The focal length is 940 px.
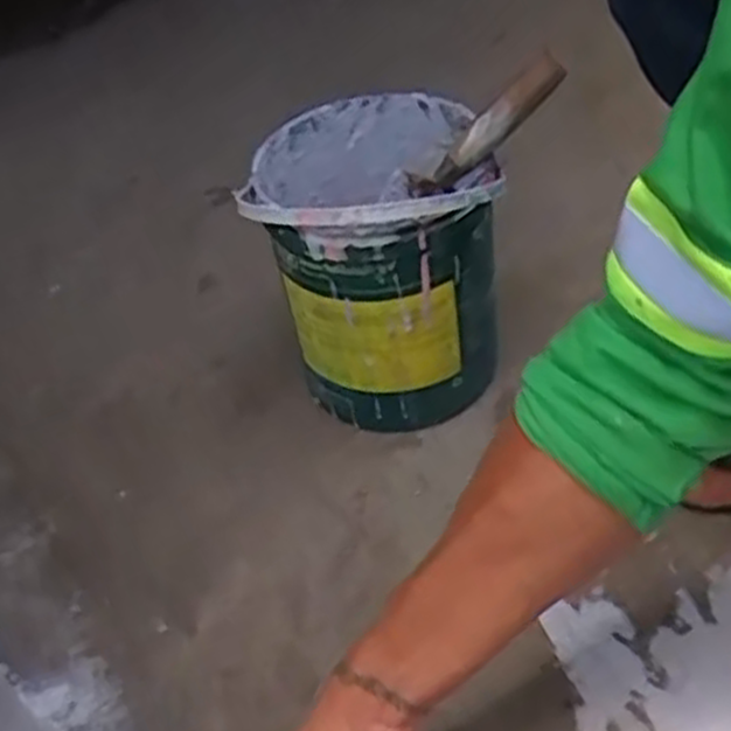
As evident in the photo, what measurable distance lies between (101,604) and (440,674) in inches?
11.97

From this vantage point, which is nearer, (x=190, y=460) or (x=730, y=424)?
(x=730, y=424)

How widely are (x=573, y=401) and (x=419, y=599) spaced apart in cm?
12.9

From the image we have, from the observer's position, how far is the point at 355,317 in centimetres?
67.3

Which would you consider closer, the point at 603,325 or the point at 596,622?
the point at 603,325

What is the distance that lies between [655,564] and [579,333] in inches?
11.15

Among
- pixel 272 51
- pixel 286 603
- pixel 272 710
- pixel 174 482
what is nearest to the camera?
pixel 272 710

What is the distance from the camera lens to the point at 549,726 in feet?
1.857

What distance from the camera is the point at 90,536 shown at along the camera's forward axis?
70.9 centimetres

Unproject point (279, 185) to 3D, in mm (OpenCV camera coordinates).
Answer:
(-67, -141, 745)

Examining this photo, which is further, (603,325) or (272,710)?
(272,710)

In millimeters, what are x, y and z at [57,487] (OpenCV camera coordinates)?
(-248, 98, 750)

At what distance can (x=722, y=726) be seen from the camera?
0.558 meters

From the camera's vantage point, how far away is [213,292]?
2.975ft

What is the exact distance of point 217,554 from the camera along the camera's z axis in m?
0.695

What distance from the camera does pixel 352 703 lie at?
458 millimetres

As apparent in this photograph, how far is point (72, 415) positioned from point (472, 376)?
1.131ft

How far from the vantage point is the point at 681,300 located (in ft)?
1.259

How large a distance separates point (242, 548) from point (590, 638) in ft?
0.857

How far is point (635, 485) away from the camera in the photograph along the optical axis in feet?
1.347

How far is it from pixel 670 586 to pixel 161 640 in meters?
0.353

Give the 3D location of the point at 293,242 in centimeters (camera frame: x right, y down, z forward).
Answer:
(-4.9, -8.4, 64.9)

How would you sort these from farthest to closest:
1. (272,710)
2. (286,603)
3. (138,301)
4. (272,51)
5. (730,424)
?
(272,51) > (138,301) > (286,603) > (272,710) > (730,424)
